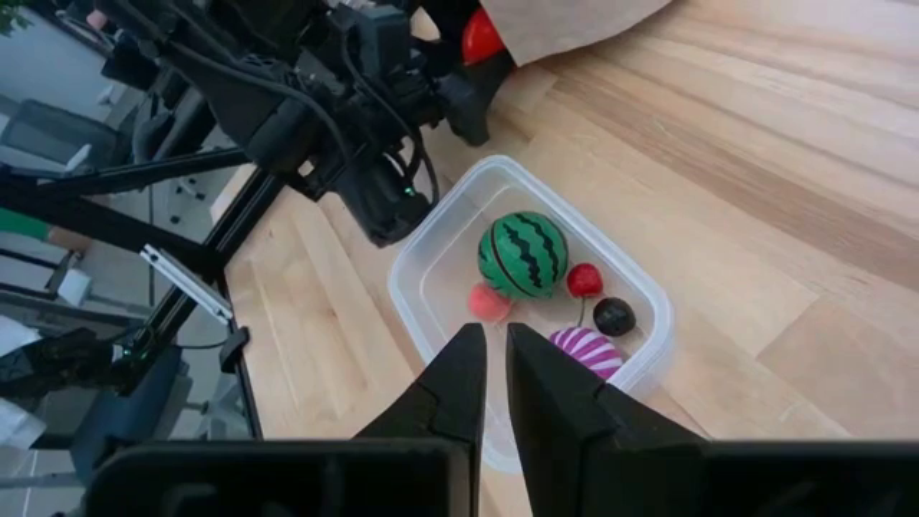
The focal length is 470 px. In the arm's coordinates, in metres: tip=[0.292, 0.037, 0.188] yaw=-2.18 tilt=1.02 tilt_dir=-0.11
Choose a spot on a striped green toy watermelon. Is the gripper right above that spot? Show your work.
Striped green toy watermelon: pixel (521, 254)
Going straight down, the gripper lands at: (712, 435)
Error right in the image ≈ -0.071 m
Error up in the image ≈ 0.108 m
Image right, in the arm's axes = (cos(yaw), sin(yaw)) = (cos(-2.18), sin(-2.18)) = (-0.572, -0.820)
Image up, in the arm's axes = (-sin(yaw), cos(yaw)) = (0.820, -0.572)
Move = error right * image right + error up * image up = -0.071 * (-0.572, -0.820) + 0.108 * (0.820, -0.572) = (0.129, -0.004) m
New position = tip + move = (0.292, 0.037) + (0.129, -0.004) = (0.421, 0.033) m
Length of the move = sqrt(0.129^2 + (-0.004)^2) = 0.129 m
Lined up (within 0.02 m)? 0.129 >= 0.02, so no
